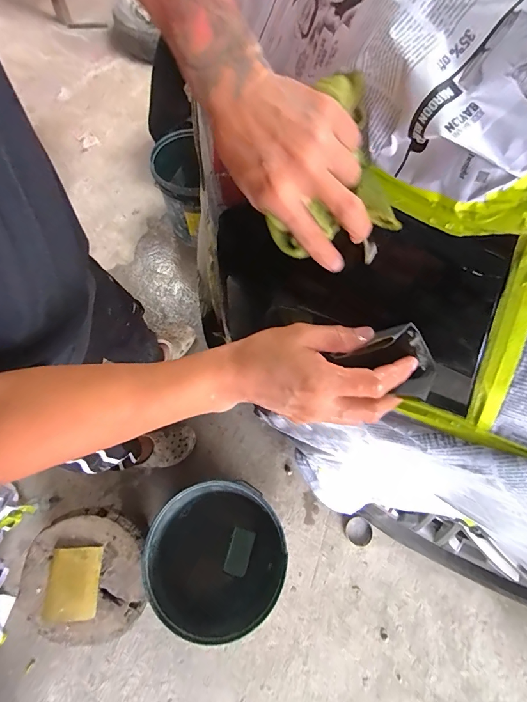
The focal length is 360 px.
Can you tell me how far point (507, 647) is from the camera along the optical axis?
3.174 ft

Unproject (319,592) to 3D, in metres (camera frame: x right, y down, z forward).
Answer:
(0.157, 0.676, 1.018)

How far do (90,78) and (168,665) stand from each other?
247.4cm

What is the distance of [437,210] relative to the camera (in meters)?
0.280

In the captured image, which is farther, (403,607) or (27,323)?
(403,607)

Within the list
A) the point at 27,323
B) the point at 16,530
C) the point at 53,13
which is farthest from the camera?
the point at 53,13

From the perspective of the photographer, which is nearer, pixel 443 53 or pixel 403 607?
pixel 443 53

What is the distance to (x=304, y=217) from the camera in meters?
0.269

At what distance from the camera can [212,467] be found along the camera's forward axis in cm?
115.3

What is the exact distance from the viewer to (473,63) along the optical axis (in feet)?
0.765

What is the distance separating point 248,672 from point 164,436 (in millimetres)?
649

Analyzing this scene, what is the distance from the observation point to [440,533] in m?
0.943

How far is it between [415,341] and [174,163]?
1.379 metres

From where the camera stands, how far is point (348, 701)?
2.997 feet

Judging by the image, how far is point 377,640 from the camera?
38.16 inches

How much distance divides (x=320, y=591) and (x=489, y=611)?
468mm

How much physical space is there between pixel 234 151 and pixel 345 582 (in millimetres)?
1136

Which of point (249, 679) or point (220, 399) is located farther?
point (249, 679)

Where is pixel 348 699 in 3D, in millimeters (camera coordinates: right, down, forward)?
(213, 877, 915)

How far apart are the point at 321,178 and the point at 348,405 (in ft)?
0.556

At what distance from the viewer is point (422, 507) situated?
82.2 cm

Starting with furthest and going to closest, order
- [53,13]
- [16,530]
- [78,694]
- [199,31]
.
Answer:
[53,13], [16,530], [78,694], [199,31]

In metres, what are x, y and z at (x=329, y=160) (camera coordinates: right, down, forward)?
(0.046, -0.135, 0.257)
